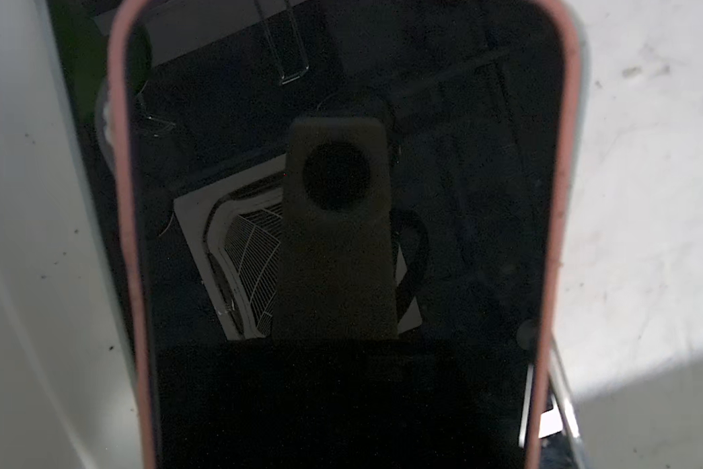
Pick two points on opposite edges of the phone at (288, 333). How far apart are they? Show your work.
Real size ~ 7.1 cm
Edge pixels: (132, 333), (551, 333)
Size in pixels = 551 - 132 = 419 px
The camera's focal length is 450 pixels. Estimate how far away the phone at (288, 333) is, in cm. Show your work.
Depth = focal length * real size / size in pixels = 450 * 7.1 / 419 = 7.6 cm
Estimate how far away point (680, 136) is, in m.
0.111
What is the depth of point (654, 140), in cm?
11.1
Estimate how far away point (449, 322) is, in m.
0.077
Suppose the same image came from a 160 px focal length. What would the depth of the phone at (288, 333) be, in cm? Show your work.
Depth = focal length * real size / size in pixels = 160 * 7.1 / 419 = 2.7 cm
